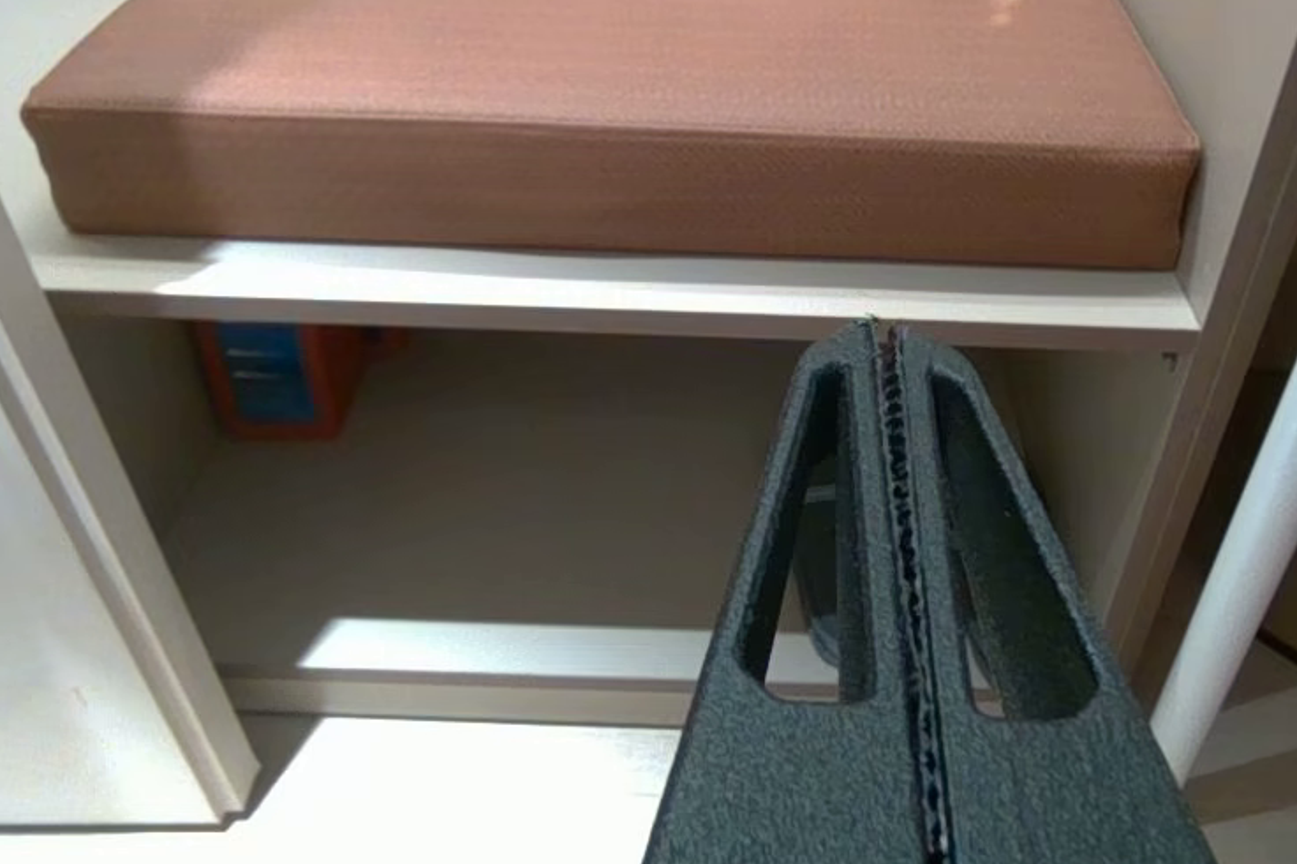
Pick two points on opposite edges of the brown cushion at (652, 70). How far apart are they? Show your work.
Physical span ~ 68.1 cm
Endpoints: (75, 49), (1169, 90)
Apparent span = sqrt((1169 - 75)**2 + (90 - 49)**2) = 1095 px
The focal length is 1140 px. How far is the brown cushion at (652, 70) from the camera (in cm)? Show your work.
Distance from the camera = focal length * physical span / apparent span = 1140 * 68.1 / 1095 = 70.9 cm
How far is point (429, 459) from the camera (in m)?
1.09
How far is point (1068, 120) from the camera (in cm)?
67.0
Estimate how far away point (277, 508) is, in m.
1.04
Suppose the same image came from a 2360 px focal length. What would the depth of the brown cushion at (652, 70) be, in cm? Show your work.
Distance from the camera = focal length * physical span / apparent span = 2360 * 68.1 / 1095 = 146.8 cm
